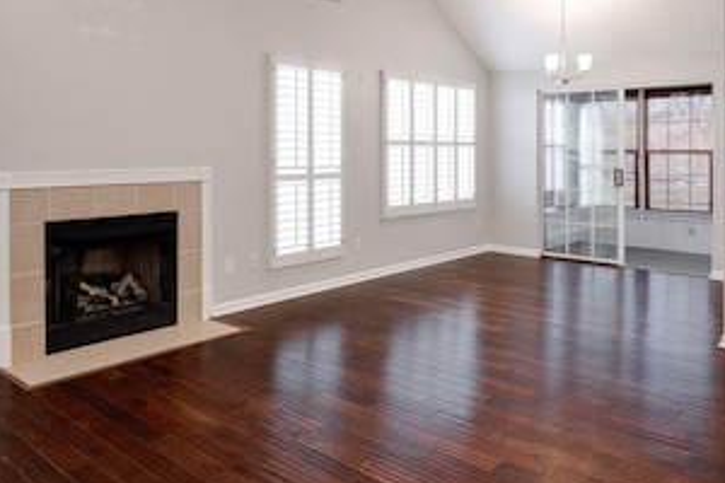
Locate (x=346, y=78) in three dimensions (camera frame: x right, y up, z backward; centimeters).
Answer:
(-17, 161, -630)

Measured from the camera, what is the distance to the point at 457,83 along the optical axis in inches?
315

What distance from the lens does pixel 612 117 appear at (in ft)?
26.4

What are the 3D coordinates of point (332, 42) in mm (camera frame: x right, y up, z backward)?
(-300, 1911, -6092)

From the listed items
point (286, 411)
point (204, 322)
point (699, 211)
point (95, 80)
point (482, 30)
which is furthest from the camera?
point (699, 211)

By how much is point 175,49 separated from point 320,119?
5.43 ft

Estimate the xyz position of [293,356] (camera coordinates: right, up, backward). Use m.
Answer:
(-0.47, -0.73, -4.43)

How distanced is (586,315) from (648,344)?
774 mm

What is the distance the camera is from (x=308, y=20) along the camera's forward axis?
19.0ft

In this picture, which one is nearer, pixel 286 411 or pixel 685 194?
pixel 286 411

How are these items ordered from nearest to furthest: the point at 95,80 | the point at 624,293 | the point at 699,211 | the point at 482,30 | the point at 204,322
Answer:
1. the point at 95,80
2. the point at 204,322
3. the point at 624,293
4. the point at 482,30
5. the point at 699,211

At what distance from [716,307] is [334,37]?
4.10 meters

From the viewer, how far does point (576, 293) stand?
652cm

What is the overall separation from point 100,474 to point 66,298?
6.26 ft

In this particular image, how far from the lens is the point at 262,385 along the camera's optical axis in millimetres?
3917

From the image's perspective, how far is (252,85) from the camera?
537cm

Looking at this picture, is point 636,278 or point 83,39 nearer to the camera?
point 83,39

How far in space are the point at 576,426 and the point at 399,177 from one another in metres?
4.02

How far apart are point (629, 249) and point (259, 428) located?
24.6ft

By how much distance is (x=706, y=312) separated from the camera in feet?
19.3

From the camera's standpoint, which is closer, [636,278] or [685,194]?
[636,278]

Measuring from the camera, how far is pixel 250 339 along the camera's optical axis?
4.78 meters

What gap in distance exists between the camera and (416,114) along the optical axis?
7.30 m
